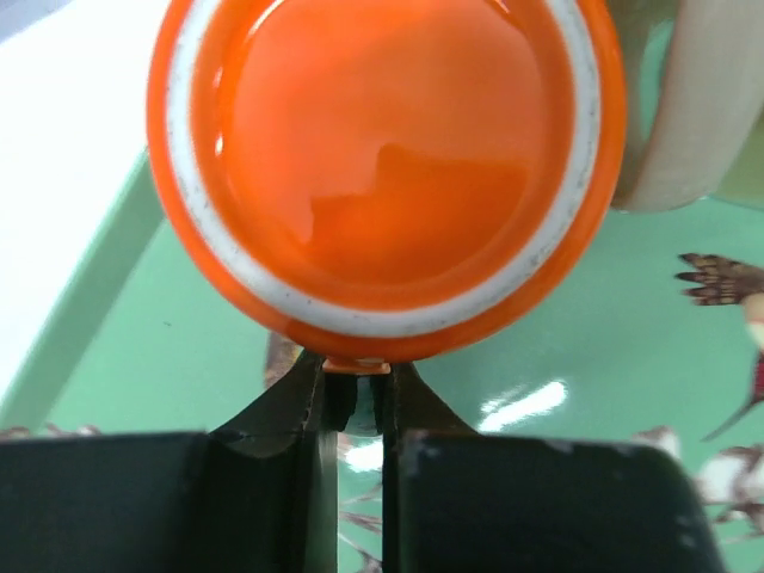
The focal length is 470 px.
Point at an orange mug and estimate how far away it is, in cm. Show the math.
Location: (386, 176)
Edges: (156, 185), (614, 185)
Span in pixels = 614 - 156 = 458 px
Actual span ≈ 8.4 cm
Distance from the camera = focal length * actual span / span in pixels = 470 * 8.4 / 458 = 8.6 cm
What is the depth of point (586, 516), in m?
0.03
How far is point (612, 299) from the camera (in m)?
0.16
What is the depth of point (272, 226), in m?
0.09
